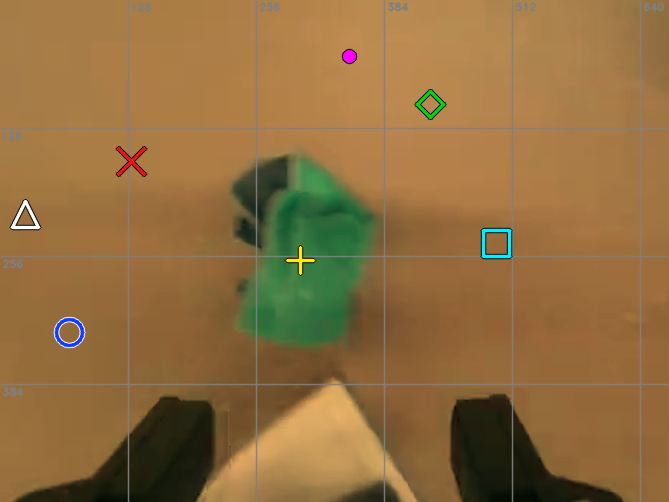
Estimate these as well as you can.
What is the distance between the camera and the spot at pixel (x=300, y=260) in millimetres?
Depth: 376 mm.
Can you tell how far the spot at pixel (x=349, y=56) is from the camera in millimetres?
385 mm, roughly.
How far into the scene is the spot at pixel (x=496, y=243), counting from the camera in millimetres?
Around 404 mm.
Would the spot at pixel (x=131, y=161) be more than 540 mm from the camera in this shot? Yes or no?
no
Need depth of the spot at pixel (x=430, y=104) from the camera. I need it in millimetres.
The depth is 386 mm.
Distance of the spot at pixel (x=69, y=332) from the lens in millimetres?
Close to 458 mm.
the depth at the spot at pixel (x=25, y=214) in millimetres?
The spot at pixel (x=25, y=214) sits about 438 mm away.
